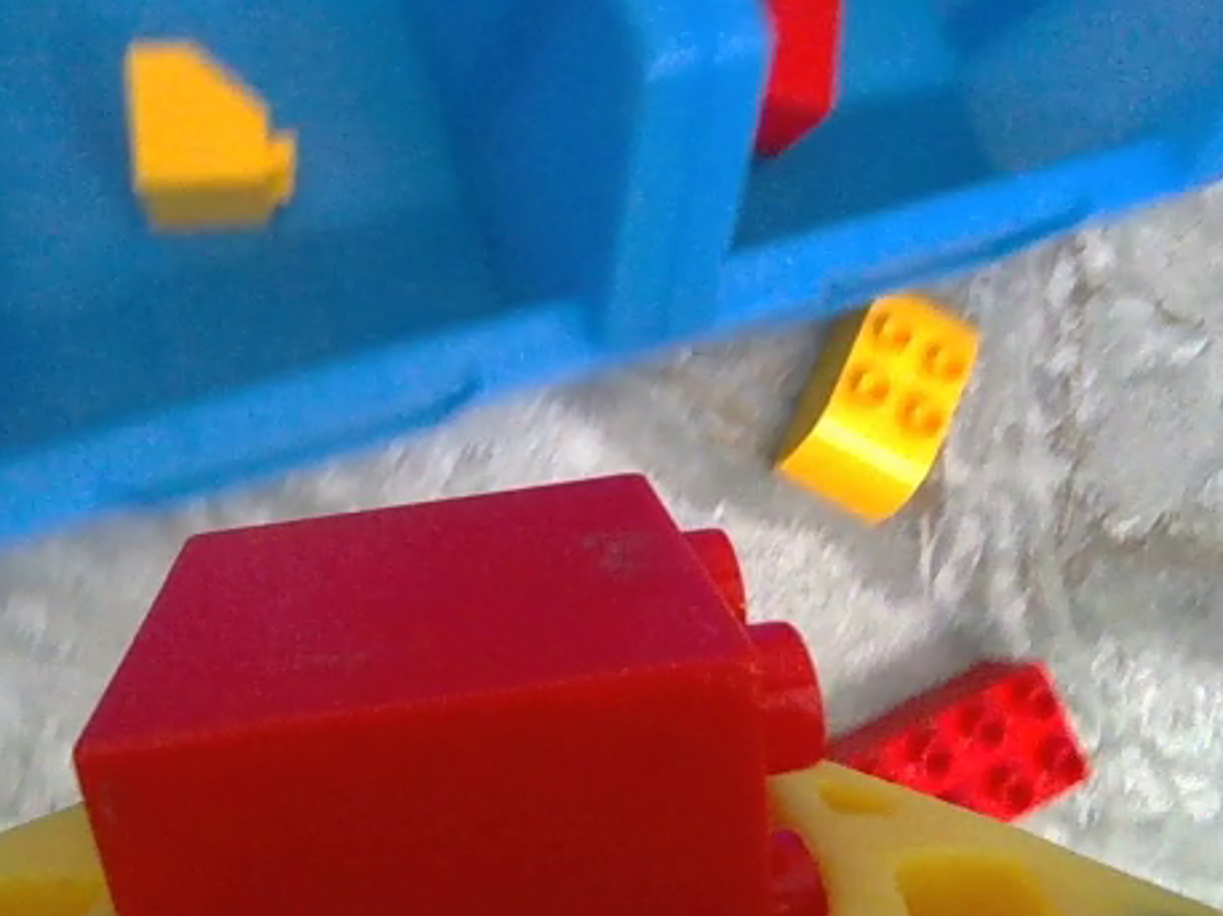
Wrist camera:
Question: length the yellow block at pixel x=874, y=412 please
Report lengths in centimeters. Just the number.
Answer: 6

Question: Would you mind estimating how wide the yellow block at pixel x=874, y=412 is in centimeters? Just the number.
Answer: 4

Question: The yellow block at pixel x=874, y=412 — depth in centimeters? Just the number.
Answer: 26

